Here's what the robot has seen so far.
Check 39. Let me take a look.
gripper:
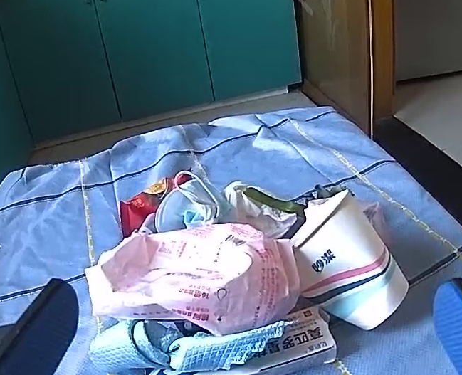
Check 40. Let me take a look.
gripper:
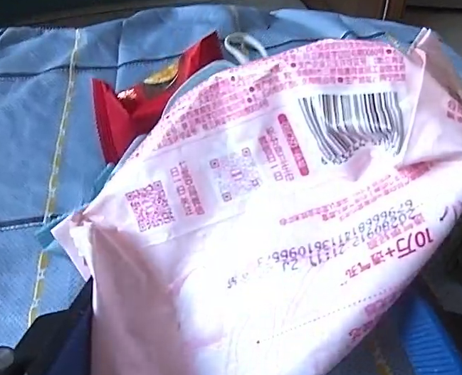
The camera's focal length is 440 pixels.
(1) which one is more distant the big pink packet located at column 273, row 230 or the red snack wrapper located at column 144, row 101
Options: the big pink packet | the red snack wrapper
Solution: the red snack wrapper
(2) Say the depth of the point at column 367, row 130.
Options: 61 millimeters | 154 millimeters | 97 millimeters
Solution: 97 millimeters
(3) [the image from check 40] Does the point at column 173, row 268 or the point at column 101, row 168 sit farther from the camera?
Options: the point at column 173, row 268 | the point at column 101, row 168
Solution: the point at column 101, row 168
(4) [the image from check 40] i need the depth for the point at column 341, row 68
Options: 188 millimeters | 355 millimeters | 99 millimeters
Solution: 99 millimeters
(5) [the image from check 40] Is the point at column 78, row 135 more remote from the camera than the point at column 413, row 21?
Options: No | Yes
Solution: No
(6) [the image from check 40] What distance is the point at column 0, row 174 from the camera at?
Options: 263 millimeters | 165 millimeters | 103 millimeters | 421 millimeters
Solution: 263 millimeters
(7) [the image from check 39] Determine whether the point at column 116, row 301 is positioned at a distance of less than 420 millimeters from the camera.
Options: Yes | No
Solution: Yes
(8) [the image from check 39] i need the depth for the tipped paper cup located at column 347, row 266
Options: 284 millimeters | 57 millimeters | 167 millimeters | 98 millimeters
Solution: 284 millimeters
